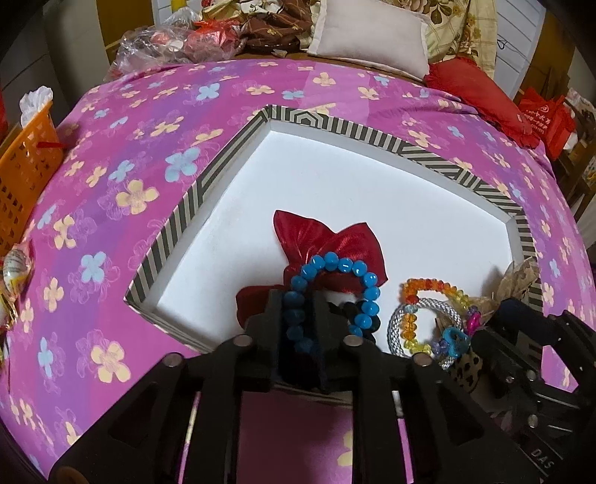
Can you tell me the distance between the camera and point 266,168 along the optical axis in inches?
8.21

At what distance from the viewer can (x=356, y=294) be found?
0.487 ft

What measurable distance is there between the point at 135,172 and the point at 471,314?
0.344m

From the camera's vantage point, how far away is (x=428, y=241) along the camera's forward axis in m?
0.180

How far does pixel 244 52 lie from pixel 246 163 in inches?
24.32

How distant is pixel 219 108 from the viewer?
272mm

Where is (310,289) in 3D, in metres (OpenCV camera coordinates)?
(0.009, 0.026, 0.130)

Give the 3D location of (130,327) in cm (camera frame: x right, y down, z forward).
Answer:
(-12.4, 6.4, 13.3)

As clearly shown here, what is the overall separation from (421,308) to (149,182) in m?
0.265

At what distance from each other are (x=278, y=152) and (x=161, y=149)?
145mm

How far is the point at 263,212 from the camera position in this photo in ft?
0.605

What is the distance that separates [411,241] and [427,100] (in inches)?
11.61

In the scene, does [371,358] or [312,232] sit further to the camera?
[312,232]

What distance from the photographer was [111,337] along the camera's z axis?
12.6 cm

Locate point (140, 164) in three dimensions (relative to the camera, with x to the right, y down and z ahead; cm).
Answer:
(-18.2, -9.4, 21.4)

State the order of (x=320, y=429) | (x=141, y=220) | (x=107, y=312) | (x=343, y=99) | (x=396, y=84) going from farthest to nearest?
(x=396, y=84) → (x=343, y=99) → (x=141, y=220) → (x=107, y=312) → (x=320, y=429)

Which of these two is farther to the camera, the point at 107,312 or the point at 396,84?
the point at 396,84

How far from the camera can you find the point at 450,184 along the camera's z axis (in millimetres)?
204

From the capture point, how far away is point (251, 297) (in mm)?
120

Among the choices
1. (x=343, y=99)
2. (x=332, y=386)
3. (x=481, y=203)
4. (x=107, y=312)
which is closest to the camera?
(x=332, y=386)

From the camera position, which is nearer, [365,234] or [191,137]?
[365,234]

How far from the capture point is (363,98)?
27.8 centimetres

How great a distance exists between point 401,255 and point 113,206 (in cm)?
27.2
